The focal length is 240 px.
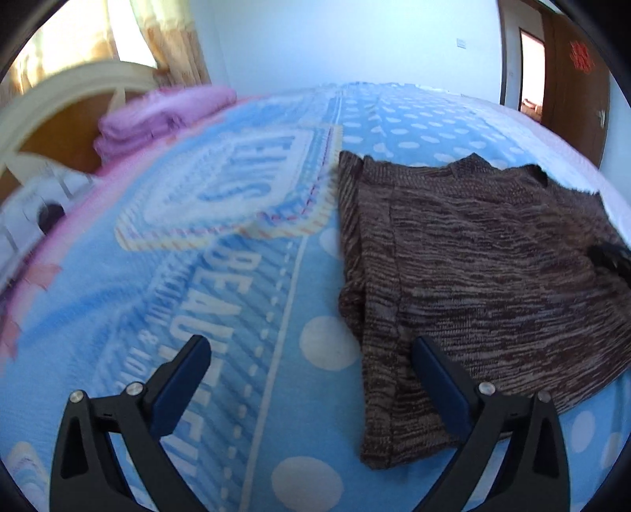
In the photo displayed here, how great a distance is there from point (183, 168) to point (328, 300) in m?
0.341

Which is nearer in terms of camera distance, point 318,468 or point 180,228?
point 318,468

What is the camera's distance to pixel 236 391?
104 mm

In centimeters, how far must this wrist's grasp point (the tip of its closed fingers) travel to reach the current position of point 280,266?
4.7

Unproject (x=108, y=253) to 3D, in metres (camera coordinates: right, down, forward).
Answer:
(-0.223, -0.017, 0.201)

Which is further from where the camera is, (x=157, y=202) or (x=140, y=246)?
(x=157, y=202)

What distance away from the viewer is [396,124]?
1.168 feet

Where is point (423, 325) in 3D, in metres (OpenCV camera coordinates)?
(0.060, 0.030, 0.113)

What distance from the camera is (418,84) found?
4.609 ft

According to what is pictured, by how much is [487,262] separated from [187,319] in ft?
0.666

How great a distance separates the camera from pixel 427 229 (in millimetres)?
159

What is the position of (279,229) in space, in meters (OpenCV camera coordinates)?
(-0.022, -0.030, 0.180)

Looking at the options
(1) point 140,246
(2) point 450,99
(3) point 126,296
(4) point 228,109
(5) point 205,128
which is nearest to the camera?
(3) point 126,296

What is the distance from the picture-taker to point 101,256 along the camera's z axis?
0.198 meters

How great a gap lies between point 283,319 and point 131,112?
3.412ft

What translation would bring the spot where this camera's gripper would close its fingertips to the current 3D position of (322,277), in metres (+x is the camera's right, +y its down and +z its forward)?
(0.008, -0.029, 0.014)

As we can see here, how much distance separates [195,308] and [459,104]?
86.9 cm

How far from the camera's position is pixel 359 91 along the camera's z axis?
661mm

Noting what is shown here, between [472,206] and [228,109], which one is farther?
[228,109]

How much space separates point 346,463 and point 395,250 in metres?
0.122

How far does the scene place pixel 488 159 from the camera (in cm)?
25.1

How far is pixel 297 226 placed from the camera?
7.09 inches

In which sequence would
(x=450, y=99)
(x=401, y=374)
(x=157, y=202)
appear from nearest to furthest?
(x=401, y=374), (x=157, y=202), (x=450, y=99)

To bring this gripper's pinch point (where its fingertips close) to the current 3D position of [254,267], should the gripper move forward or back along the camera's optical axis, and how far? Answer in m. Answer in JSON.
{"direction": "forward", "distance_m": 0.027}

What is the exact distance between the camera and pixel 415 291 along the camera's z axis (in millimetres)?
119

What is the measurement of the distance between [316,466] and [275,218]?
17.0 cm

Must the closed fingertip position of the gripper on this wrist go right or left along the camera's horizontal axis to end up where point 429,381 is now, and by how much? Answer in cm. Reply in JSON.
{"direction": "right", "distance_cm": 4.9}
